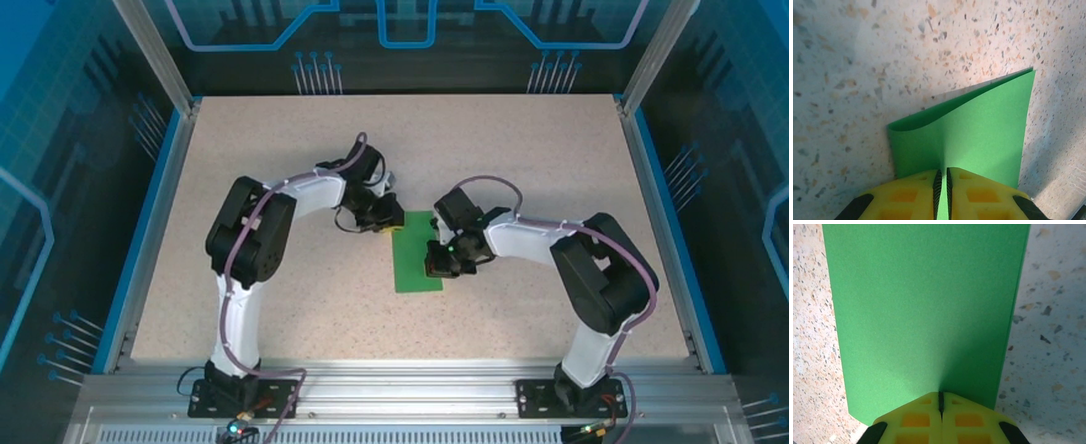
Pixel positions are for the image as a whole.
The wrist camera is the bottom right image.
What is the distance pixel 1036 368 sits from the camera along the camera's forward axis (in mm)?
68

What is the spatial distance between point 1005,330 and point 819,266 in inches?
4.33

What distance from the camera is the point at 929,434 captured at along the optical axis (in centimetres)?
5.7

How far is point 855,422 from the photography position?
0.476 ft

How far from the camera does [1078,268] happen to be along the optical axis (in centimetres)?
5.3

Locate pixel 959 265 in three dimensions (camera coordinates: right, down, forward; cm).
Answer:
(0.7, -2.7, 6.8)

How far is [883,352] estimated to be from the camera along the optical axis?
0.102 metres

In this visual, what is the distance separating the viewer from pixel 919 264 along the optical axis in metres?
0.075

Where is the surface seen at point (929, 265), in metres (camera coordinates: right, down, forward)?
(-0.004, -0.029, 0.073)

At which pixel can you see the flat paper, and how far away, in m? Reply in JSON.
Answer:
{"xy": [921, 307], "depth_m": 0.081}

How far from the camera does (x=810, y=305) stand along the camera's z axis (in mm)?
122

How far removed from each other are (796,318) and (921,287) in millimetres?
117

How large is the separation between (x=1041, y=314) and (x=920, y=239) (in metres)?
0.054

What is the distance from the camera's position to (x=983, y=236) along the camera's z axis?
0.199ft

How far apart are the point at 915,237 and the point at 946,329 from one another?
0.130 feet

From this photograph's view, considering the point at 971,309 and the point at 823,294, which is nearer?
the point at 971,309

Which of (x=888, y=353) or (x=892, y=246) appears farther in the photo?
(x=888, y=353)

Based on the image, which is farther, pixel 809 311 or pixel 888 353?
pixel 809 311
